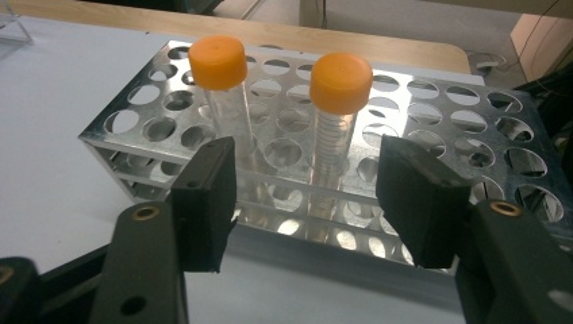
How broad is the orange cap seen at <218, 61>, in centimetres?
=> 1.9cm
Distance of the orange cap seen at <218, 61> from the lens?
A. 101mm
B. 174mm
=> A
